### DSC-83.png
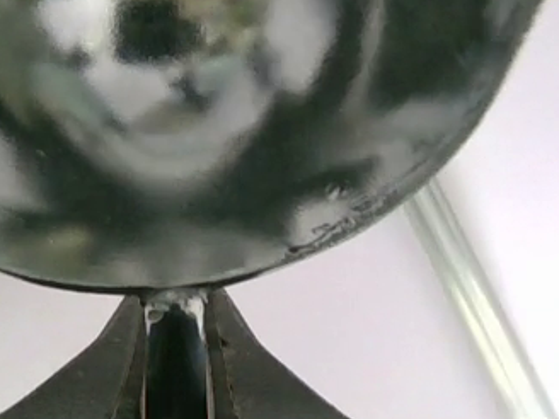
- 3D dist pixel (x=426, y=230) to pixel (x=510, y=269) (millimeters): 93
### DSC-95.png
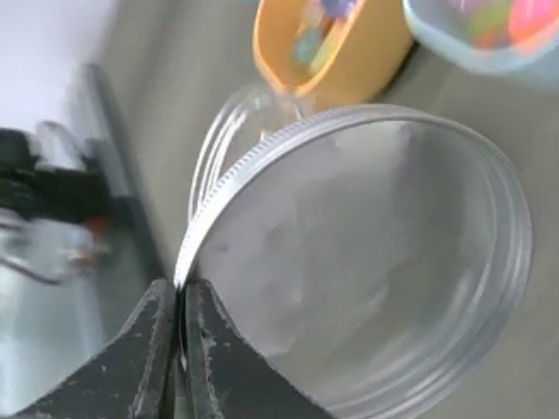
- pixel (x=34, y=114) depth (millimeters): 999
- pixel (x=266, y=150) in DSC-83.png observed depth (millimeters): 68
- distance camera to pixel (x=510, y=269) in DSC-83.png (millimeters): 728
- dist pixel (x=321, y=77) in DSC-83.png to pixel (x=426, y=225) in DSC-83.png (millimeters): 682
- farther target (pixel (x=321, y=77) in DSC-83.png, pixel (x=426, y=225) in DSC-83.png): pixel (x=426, y=225) in DSC-83.png
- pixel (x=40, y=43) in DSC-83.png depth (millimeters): 62
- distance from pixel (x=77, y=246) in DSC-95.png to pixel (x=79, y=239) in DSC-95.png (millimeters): 16
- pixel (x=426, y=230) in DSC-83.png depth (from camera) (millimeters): 733
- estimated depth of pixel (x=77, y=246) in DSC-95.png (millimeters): 821
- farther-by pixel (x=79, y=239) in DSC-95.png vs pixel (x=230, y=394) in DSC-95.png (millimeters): 724
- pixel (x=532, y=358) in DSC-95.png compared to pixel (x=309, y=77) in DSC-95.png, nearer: pixel (x=532, y=358) in DSC-95.png
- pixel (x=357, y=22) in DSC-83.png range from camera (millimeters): 65
